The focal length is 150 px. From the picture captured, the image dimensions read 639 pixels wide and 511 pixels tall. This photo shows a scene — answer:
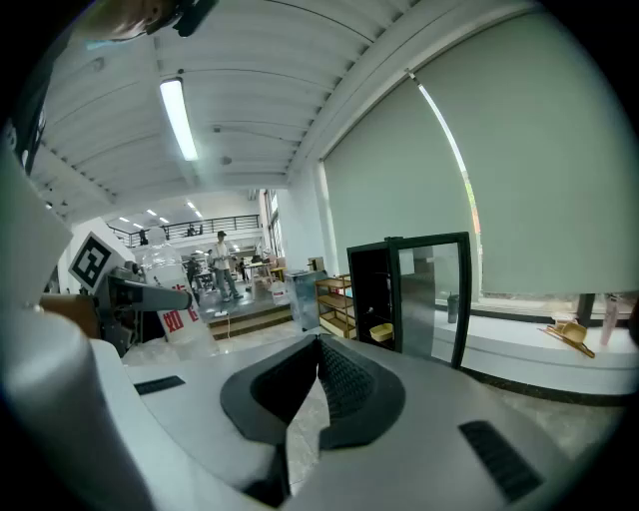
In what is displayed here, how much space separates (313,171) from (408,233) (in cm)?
188.2

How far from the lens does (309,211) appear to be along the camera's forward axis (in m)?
2.671

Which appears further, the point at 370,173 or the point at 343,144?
the point at 343,144

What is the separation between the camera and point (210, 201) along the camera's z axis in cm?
485.7

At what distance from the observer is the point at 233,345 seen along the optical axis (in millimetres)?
1830

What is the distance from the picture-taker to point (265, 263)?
11.686ft

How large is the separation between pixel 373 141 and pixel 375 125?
0.667 feet

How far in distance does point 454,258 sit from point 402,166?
1144mm

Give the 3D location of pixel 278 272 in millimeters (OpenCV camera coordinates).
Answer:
(-1253, 499, 4444)

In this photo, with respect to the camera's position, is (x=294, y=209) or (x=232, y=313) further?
(x=294, y=209)

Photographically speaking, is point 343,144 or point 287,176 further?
point 287,176

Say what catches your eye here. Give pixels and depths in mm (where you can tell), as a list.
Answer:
- fridge (378, 300): 1034 mm
- bottle (185, 326)

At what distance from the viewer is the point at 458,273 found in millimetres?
584

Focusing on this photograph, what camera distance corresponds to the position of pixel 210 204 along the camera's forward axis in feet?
15.946

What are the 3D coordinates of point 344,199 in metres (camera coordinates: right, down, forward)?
(0.368, -0.835, 2.101)

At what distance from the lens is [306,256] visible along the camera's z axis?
3.060 m

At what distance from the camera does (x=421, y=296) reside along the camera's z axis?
665 millimetres

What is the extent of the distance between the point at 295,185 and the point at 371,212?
80.30 inches
